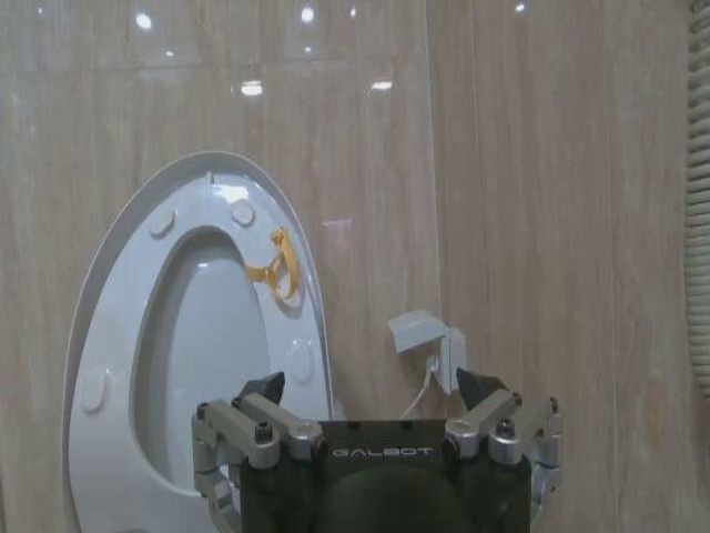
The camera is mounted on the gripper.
| the spot at (128, 128) z distance from camera | 80.9 centimetres |
| the spot at (262, 28) depth | 82.7 centimetres |
| true distance the spot at (575, 381) to the spot at (128, 128) | 92.3 centimetres |
| the spot at (575, 381) distance to camera | 42.4 centimetres |
| depth to the spot at (438, 66) | 81.2 centimetres |
| camera proximity the spot at (184, 251) vs the spot at (153, 69) | the spot at (184, 251) |
